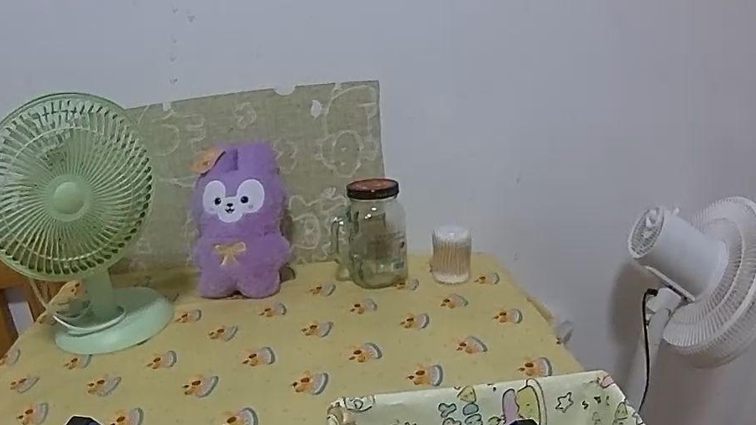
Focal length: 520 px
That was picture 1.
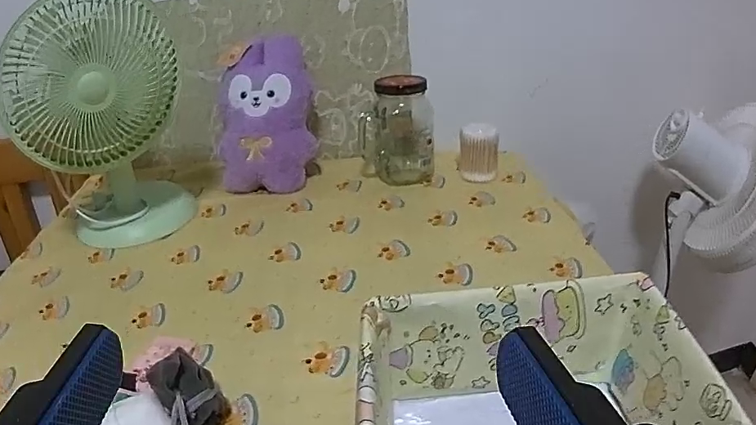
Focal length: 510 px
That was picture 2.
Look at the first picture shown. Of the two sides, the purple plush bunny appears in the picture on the left.
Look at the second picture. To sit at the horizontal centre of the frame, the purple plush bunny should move right.
